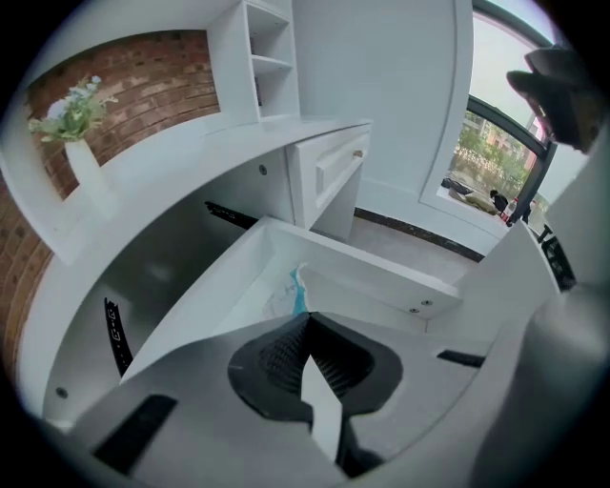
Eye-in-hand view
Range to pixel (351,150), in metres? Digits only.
0.331
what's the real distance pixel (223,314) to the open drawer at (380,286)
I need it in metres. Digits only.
0.222
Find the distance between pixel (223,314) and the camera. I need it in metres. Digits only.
0.176
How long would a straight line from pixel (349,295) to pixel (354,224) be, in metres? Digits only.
1.027
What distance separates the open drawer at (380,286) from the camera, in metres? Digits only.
0.176
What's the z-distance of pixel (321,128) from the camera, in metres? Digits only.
0.175
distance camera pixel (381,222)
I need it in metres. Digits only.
1.123
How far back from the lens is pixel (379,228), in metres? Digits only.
1.115
